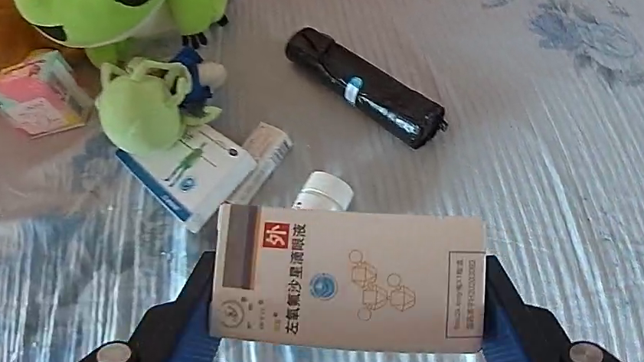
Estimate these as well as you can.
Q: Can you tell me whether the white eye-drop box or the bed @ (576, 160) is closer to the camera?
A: The white eye-drop box
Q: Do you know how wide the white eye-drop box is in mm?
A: 30 mm
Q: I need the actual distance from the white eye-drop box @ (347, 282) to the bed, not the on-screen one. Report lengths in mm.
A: 311 mm
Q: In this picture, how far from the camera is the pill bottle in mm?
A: 322 mm
